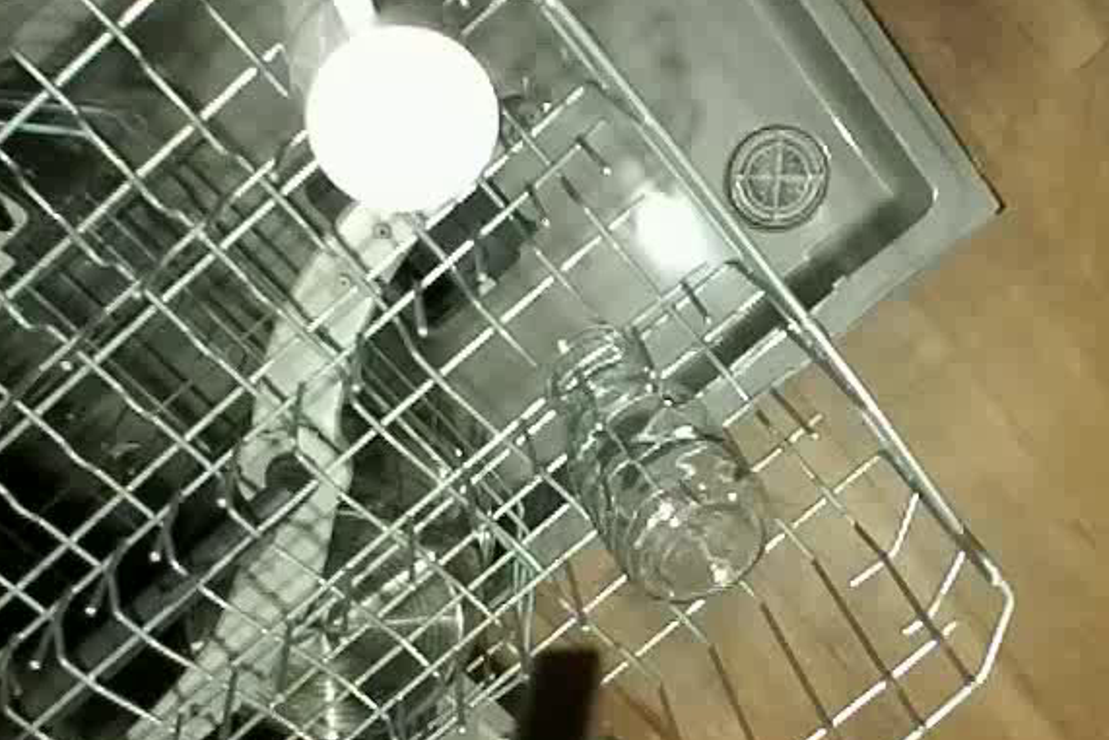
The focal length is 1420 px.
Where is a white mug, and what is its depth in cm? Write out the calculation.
Location: (399, 86)
Endpoints: (321, 61), (479, 63)
Size in pixels = √((479 − 321)² + (63 − 61)²) = 158 px
Actual size ≈ 6.5 cm
Depth = focal length × actual size / size in pixels = 1420 × 6.5 / 158 = 58.4 cm
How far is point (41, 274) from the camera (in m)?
0.758
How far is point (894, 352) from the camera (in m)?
1.500
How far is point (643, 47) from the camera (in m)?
1.096
